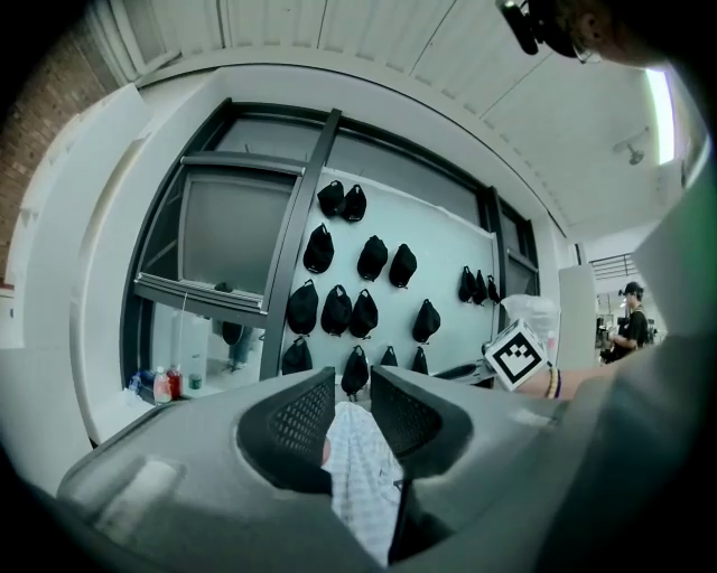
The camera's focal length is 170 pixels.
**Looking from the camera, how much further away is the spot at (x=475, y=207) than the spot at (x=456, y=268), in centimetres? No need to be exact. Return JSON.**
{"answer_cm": 33}

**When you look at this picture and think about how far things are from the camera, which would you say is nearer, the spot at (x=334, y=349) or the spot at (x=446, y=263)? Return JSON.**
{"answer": "spot at (x=334, y=349)"}

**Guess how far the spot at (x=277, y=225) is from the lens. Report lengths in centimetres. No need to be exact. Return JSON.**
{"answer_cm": 93}

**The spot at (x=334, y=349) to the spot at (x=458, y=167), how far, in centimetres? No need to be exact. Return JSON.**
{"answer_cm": 190}

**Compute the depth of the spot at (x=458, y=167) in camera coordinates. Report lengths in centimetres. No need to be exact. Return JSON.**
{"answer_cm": 130}

